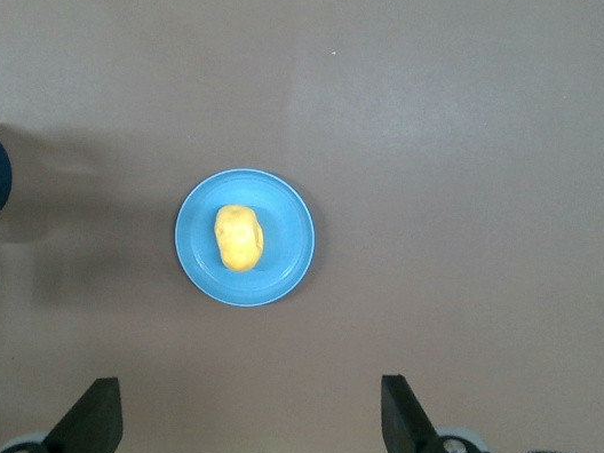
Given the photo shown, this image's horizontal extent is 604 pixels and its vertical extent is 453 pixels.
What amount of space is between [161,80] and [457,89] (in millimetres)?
409

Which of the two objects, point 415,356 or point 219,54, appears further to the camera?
point 415,356

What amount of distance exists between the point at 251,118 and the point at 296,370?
0.381 metres

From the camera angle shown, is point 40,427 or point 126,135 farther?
point 40,427

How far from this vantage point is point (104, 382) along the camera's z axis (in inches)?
5.59

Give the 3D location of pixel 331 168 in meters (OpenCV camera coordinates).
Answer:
(0.040, -0.082, 0.629)

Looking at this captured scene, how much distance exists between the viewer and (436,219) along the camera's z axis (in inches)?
25.06

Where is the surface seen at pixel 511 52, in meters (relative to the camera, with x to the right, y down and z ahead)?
(0.280, -0.234, 0.600)

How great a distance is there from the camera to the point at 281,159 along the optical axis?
2.061ft

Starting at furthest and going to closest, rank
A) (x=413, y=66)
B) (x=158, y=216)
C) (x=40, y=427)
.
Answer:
(x=40, y=427) > (x=158, y=216) > (x=413, y=66)

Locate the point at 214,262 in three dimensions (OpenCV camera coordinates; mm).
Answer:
(-128, 53, 643)

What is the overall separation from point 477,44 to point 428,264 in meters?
0.308

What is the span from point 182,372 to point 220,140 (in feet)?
1.187

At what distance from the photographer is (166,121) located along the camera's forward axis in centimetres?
62.3

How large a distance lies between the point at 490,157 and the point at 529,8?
19.8 cm

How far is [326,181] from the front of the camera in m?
0.631

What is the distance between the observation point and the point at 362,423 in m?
0.688

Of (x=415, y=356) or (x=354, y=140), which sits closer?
(x=354, y=140)

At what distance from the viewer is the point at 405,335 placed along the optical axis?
66.4 cm

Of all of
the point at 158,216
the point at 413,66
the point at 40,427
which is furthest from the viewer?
the point at 40,427

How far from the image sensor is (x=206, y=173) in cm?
63.3

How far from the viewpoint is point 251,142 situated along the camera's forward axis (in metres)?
0.625

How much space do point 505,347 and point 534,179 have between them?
0.812ft
